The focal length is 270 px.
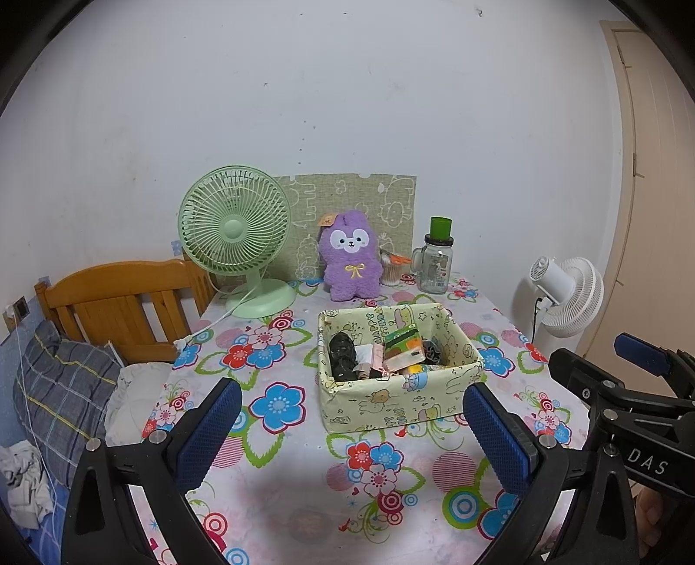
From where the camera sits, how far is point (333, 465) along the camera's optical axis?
0.276m

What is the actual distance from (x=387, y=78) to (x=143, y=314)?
3.309 ft

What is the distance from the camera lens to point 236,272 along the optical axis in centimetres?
49.9

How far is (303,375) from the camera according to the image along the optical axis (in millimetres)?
416

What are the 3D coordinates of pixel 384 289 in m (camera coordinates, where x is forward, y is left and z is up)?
(0.676, -0.086, 0.037)

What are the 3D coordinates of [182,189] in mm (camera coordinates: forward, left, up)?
(559, 445, 304)

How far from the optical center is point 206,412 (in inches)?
3.18

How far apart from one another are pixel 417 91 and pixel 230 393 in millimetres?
757

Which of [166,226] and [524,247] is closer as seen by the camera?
[166,226]

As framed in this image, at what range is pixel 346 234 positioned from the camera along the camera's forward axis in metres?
0.619

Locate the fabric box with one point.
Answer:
(391, 400)

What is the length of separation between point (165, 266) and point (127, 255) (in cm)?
17.4

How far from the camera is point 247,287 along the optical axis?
1.977 ft

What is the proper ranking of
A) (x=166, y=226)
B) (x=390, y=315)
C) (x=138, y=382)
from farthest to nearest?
1. (x=166, y=226)
2. (x=138, y=382)
3. (x=390, y=315)

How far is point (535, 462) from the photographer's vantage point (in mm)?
56

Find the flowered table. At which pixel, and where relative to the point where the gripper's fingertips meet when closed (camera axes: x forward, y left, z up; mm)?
(304, 500), offset (104, 50, -182)

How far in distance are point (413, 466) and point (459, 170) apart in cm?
71.7

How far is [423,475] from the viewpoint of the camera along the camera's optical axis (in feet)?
0.852

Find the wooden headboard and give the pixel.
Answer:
(113, 304)

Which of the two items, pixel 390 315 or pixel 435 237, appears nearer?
pixel 390 315
